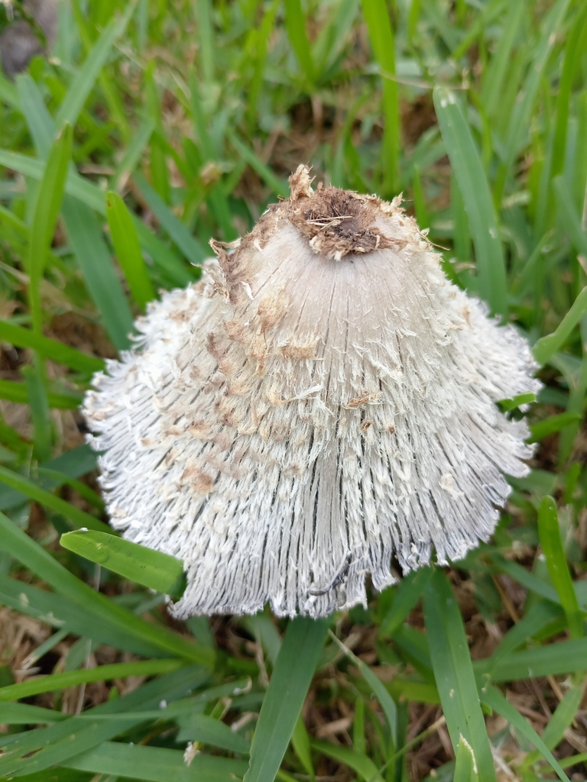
The picture puts the narrow grass blade near (475, 199) at a depth of 164 mm.
